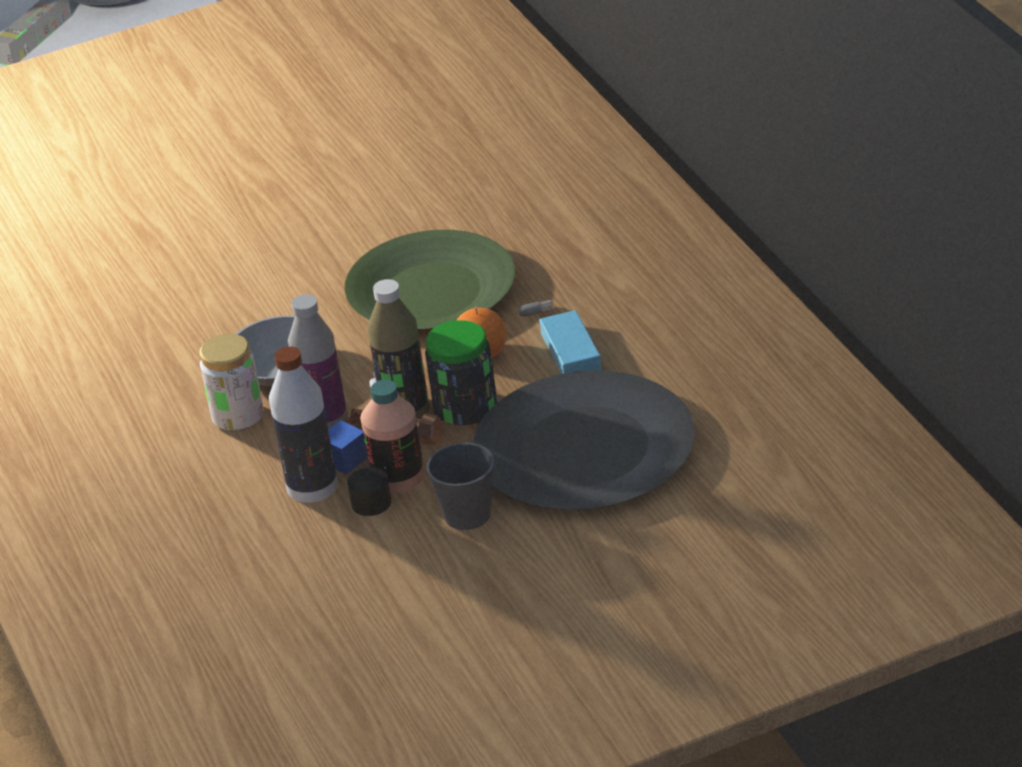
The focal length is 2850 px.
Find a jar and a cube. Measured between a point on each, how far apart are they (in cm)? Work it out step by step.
Jar: pixel (460, 371), depth ≈ 336.6 cm
Cube: pixel (347, 446), depth ≈ 335.2 cm
Offset across the image ≈ 16.0 cm
Depth offset = 336.6 − 335.2 = 1.4 cm
Distance = √(offset across the image² + depth offset²) = √(16.0² + 1.4²) = 16.1 cm
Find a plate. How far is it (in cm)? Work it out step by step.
Pixel: (585, 439)
Opposite edges: (492, 455), (693, 421)
Span in the image = √((693 − 492)² + (455 − 421)²) = 204 px
True span ≈ 24.0 cm
Depth = focal length × true span / span in the image = 2850 × 24.0 / 204 = 335.3 cm
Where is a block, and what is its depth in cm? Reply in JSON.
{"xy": [570, 343], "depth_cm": 349.0}
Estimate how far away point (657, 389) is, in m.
3.41
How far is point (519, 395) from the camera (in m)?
3.43
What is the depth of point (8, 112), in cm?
412.3
